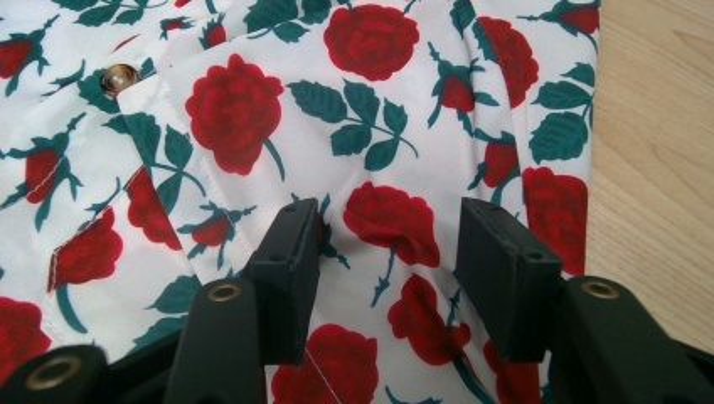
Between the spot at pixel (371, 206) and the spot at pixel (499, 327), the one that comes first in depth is the spot at pixel (499, 327).
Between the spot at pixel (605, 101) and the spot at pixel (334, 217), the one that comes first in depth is the spot at pixel (334, 217).
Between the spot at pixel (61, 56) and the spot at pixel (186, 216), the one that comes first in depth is the spot at pixel (186, 216).
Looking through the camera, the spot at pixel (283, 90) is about 13.0 cm away.
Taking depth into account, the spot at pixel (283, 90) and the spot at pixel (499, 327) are 10.2 cm apart.
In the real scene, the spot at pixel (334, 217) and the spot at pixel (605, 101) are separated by 11.1 cm, point to point.
